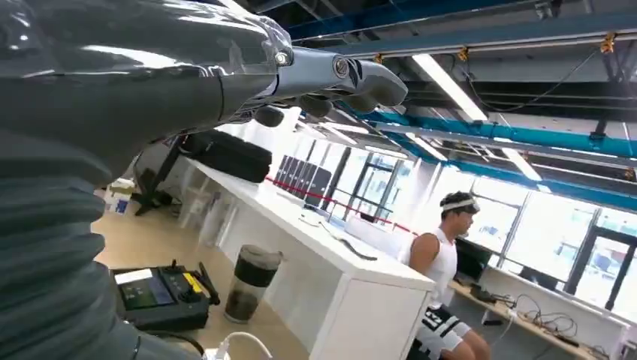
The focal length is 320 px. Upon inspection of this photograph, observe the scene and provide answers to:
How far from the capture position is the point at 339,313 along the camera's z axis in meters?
0.407

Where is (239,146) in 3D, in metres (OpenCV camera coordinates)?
(-0.252, -0.105, 0.958)

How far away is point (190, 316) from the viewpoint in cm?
52.8

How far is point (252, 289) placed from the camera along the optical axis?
65.0 centimetres

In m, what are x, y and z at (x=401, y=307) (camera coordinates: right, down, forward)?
(0.116, 0.188, 0.480)

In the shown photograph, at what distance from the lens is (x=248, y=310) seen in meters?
0.663

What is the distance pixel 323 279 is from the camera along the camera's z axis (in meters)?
0.682

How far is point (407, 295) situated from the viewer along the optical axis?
0.481 m

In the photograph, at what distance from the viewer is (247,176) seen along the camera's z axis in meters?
0.988

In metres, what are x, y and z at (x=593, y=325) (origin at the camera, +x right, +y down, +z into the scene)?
(1.571, 0.844, 1.859)

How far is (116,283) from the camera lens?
54.9cm

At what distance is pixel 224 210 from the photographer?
1.077 metres
